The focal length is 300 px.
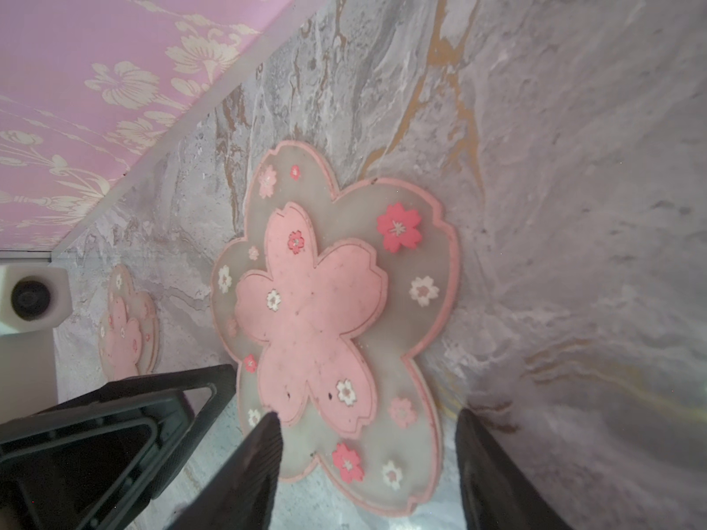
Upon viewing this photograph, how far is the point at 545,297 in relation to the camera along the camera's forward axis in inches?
3.22

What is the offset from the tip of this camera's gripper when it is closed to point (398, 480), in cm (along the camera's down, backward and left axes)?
(2.7, -1.7, -1.4)

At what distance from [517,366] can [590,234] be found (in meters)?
0.04

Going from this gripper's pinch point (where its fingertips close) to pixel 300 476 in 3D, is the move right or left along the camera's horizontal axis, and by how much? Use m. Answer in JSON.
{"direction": "left", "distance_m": 0.028}

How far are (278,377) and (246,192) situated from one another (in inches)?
3.75

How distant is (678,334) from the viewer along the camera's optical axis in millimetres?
66

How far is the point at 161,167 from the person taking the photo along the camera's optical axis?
0.24m

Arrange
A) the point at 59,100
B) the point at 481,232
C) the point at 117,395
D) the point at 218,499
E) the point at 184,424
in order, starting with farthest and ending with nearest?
1. the point at 59,100
2. the point at 117,395
3. the point at 184,424
4. the point at 481,232
5. the point at 218,499

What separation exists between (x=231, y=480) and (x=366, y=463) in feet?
0.22

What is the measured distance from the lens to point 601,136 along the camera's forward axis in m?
0.07

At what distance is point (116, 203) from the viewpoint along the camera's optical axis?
30.9 centimetres

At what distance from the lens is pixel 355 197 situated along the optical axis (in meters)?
0.12

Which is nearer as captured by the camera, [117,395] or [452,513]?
[452,513]

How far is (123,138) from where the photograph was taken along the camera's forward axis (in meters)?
0.27

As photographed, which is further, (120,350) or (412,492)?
(120,350)

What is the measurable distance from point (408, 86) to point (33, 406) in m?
0.24

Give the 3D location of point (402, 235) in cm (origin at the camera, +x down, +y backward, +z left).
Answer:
(-1.0, -10.7, -1.8)

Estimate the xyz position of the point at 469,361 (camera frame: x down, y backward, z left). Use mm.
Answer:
(29, -95, -38)

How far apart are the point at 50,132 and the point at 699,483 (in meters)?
0.41

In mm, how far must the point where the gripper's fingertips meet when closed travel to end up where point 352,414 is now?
31

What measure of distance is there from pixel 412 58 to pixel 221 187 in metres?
0.13

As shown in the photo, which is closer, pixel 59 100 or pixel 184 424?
pixel 184 424

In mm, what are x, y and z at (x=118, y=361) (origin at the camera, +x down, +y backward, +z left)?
(87, -299, 225)

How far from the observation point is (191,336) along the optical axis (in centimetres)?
21.3

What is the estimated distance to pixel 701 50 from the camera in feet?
0.20

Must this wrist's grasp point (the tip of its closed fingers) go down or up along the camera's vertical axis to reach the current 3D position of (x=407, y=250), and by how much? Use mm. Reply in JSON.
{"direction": "up", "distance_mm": 53}

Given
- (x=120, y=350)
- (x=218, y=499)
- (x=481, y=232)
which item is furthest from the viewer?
(x=120, y=350)
